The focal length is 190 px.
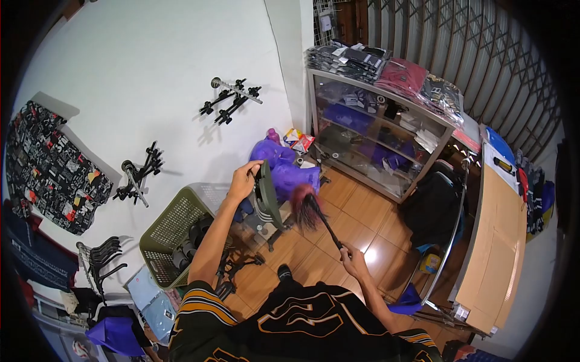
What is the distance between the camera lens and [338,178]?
5.792 ft

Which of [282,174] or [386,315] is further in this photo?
[282,174]

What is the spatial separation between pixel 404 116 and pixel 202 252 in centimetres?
132.8

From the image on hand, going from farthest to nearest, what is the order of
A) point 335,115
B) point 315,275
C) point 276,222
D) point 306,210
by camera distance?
point 335,115, point 315,275, point 306,210, point 276,222

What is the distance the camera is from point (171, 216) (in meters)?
1.045

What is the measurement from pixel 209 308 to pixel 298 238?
1.333 metres

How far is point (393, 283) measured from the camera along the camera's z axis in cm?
124.3

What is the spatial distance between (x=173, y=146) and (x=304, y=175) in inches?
31.95

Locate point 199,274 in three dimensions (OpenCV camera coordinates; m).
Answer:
(-0.207, 0.212, 0.371)

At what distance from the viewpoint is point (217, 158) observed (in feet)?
3.838

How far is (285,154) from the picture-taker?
4.301 feet

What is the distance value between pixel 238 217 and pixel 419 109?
1.428 m

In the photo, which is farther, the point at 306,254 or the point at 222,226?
the point at 306,254

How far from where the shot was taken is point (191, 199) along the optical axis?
3.669 ft

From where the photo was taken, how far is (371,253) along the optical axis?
138.5 centimetres

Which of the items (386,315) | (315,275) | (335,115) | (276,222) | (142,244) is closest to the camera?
(386,315)

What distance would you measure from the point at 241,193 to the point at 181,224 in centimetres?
92.0

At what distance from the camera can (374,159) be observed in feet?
4.299

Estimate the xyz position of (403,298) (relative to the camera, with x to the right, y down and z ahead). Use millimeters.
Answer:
(606, 585, 682)

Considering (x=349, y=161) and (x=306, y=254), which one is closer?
(x=306, y=254)

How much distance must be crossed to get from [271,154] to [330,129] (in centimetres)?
83.9

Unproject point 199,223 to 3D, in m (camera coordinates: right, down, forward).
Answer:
(-0.577, 0.254, 1.110)

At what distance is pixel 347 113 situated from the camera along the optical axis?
175.1cm
